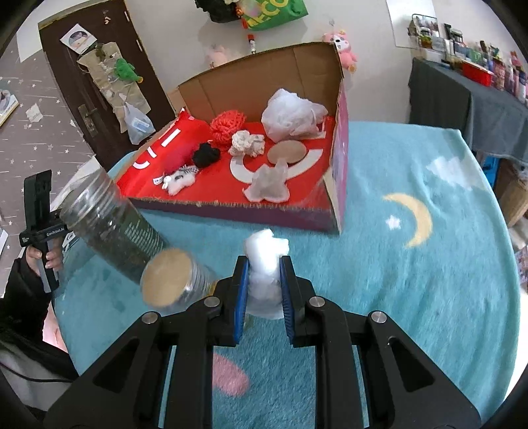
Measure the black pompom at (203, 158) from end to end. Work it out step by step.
Real span ≈ 3.8 cm
Edge pixels: (198, 167), (212, 147)
Span in the image = √((212 - 198)² + (167 - 147)²) = 24 px
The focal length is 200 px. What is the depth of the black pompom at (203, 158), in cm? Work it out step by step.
Depth = focal length × real span / span in the image = 200 × 3.8 / 24 = 31.7 cm
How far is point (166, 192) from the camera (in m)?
0.306
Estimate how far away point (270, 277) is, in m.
0.109
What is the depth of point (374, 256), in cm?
14.4
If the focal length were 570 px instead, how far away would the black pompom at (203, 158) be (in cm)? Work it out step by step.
Depth = focal length × real span / span in the image = 570 × 3.8 / 24 = 90.2 cm
